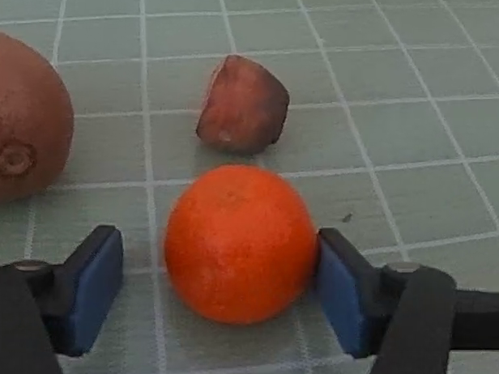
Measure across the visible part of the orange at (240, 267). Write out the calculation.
True span ≈ 3.8 cm
Edges: (240, 165), (240, 323)
Span in the image = 323 - 165 = 158 px
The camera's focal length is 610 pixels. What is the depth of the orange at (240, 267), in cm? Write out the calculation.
Depth = focal length × true span / span in the image = 610 × 3.8 / 158 = 14.7 cm
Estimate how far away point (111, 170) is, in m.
0.189
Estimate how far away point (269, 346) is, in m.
0.143
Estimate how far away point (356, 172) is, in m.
0.193
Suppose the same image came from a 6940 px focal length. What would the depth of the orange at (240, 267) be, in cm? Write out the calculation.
Depth = focal length × true span / span in the image = 6940 × 3.8 / 158 = 166.9 cm
